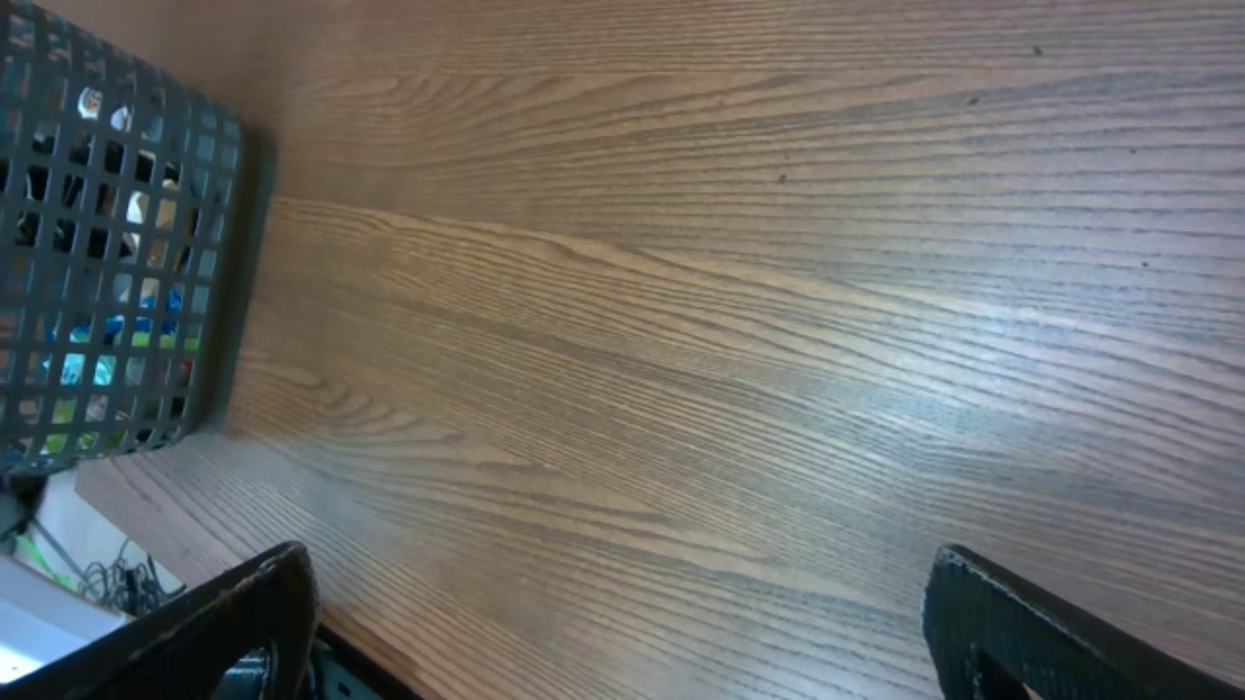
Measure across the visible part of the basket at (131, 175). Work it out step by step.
Real size ≈ 35.0 cm
Opposite edges: (136, 61), (136, 450)
Size in the image = 450 - 61 = 389 px
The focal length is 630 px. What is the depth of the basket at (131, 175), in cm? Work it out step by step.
Depth = focal length × real size / size in the image = 630 × 35.0 / 389 = 56.7 cm
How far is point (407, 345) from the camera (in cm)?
53.3
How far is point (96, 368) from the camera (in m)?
0.541
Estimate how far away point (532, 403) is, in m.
0.461
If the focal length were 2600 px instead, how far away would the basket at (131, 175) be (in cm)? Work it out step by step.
Depth = focal length × real size / size in the image = 2600 × 35.0 / 389 = 233.9 cm
